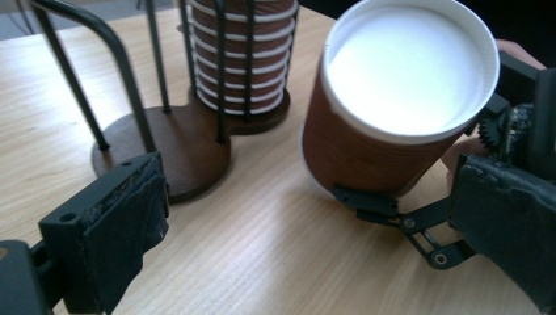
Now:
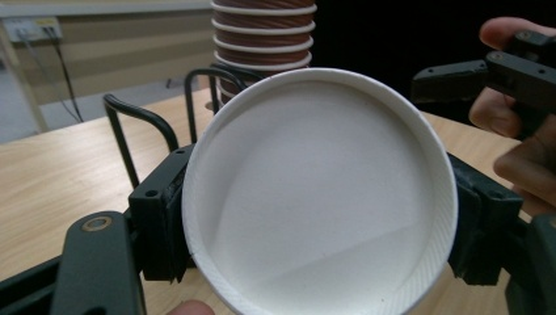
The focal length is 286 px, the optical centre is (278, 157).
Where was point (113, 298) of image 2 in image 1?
on the gripper
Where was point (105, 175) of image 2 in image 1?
[56, 100]
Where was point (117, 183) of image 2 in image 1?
[70, 110]
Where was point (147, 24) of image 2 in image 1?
out of view
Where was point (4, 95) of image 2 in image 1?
out of view
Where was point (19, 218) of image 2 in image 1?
out of view
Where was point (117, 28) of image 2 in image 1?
out of view
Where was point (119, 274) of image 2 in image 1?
on the gripper
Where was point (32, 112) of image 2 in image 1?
out of view
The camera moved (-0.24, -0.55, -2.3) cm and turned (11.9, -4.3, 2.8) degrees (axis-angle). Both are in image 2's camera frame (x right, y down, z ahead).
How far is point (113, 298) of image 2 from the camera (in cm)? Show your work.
Match in image 1: it moves with the camera, so can't triangulate
Estimated depth ≈ 4.9 cm
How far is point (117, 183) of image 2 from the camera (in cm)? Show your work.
Match in image 1: (70, 110)
Lens distortion: small
With the camera's turn undone = (70, 110) rotated by (-11.9, 4.3, -2.8) degrees = (102, 180)
Parallax in x = 102 - 117 = -15 px
Pixels from centre = 102 - 278 = -176 px
Depth = (focal length · move right - pixels from centre · move ahead) / parallax = (286 · (-0.24) - (-176) · (-2.3)) / (-15) = (-68.64 - 404.8) / (-15) = -473.44 / (-15) = 31.6 cm
